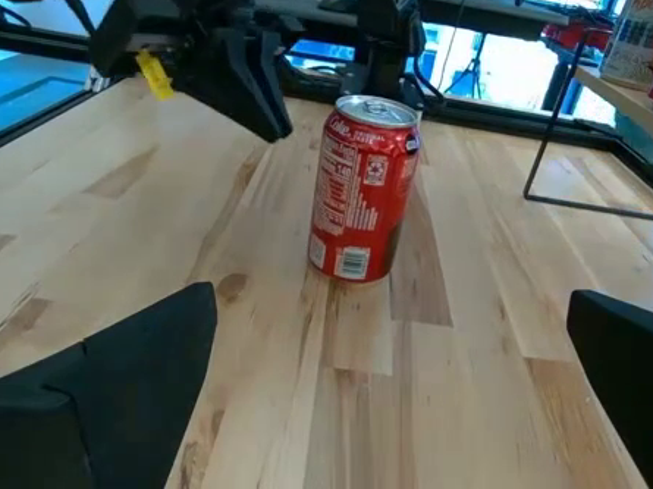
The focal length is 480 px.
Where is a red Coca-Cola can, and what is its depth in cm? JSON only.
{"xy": [370, 144], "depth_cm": 29.4}
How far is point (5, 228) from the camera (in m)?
0.337
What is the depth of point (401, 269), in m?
0.377
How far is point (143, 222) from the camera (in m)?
0.372
